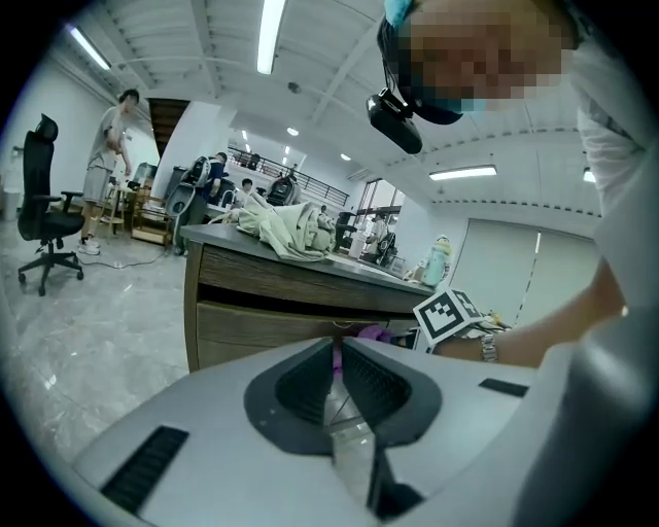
### What's the as-the-crow-flies distance from pixel 471,294 to pixel 317,136? Measure in centimeters.
474.6 centimeters

### Checking: how far is pixel 277,209 from my camera right now? Measure in centimeters.
21.5 centimeters

### is pixel 372,336 closer than 20 centimeters to the camera
Write 1 for yes and 0 for no.
0

### Pixel 317,136 vs pixel 229,278, which is nearer the lens?
pixel 229,278

### Assess if pixel 290,209 is at a larger distance from the camera than pixel 471,294. Write 1 for yes and 0 for no.
0

